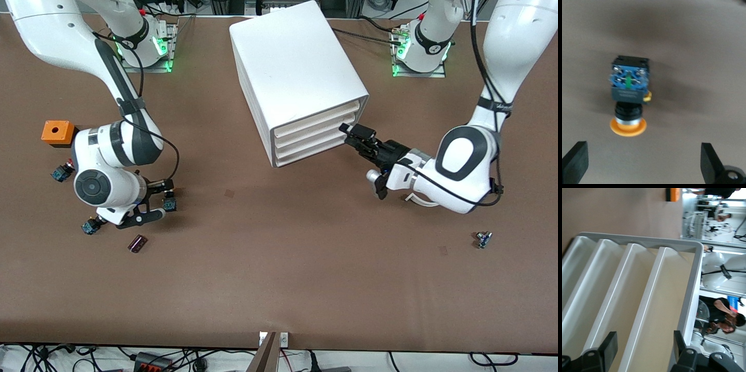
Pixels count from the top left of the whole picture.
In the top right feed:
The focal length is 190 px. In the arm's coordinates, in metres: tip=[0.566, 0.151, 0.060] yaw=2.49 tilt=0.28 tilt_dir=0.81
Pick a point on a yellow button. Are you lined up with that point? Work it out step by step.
Yellow button: pixel (628, 101)
Spot straight below the gripper: (650, 106)
Offset right in the picture ≈ -0.020 m
Offset up in the picture ≈ 0.023 m
Picture right, in the arm's axes = (cos(yaw), sin(yaw)) = (cos(2.49), sin(2.49)) = (-0.795, 0.606)
Picture up, in the arm's axes = (-sin(yaw), cos(yaw)) = (-0.606, -0.795)
Move = offset right × picture right + offset up × picture up = -0.020 × (-0.795, 0.606) + 0.023 × (-0.606, -0.795) = (0.002, -0.030) m
Goal = tip + move = (0.566, 0.151) + (0.002, -0.030) = (0.568, 0.121) m
Distance to move = √(0.002² + (-0.030)²) = 0.030 m
Lined up (within 0.02 m)? 0.030 ≥ 0.02, so no
